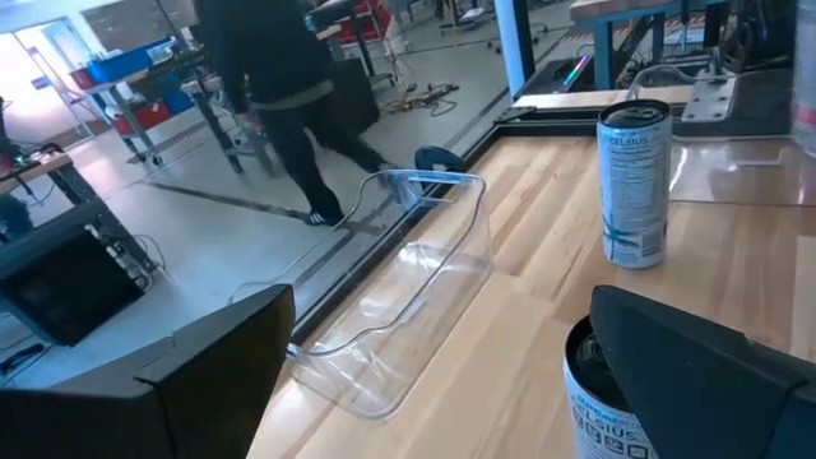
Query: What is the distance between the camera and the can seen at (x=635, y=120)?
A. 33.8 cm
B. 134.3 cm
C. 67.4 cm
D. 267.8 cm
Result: A
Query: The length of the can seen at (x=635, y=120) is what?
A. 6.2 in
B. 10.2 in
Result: A
